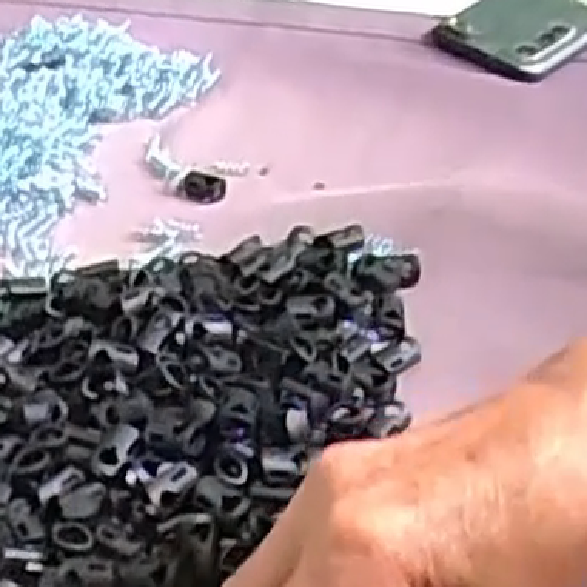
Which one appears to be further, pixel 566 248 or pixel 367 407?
pixel 566 248

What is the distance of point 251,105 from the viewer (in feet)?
2.027

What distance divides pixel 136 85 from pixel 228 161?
0.100 m

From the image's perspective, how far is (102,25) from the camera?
683mm

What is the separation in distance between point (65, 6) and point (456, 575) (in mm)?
530

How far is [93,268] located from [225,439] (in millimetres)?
137

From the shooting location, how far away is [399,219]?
1.687 ft

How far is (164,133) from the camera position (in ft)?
1.971

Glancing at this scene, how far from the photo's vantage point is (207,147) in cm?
58.4

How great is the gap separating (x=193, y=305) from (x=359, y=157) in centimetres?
15.8

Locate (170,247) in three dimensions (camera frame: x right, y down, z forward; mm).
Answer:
(-58, -22, 520)

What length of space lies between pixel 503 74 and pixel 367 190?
0.495ft

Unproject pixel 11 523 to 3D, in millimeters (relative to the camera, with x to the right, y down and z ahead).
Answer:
(-99, 80, 390)

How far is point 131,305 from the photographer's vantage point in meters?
0.453

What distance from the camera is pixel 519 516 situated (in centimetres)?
29.6

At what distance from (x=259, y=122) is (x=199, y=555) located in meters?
0.284

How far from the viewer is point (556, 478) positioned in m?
0.301

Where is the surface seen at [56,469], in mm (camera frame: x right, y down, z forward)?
(-86, 64, 403)

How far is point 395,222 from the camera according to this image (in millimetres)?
512
